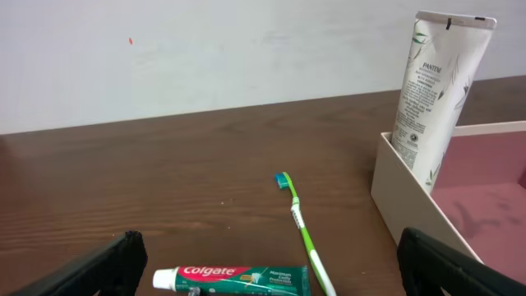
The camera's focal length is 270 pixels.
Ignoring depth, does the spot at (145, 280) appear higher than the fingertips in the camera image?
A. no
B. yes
A
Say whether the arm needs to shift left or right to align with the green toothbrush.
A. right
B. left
A
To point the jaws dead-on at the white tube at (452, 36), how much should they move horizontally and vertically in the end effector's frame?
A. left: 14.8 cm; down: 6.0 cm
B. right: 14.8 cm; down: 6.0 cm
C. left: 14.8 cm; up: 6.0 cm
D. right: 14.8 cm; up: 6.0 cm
D
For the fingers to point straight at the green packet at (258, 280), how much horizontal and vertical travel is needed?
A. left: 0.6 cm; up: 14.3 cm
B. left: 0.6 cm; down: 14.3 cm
B
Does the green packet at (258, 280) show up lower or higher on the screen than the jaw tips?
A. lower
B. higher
A
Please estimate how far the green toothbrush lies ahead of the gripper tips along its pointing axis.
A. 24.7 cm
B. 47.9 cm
A
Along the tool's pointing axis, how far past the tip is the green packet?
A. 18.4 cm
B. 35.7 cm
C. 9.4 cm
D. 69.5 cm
C
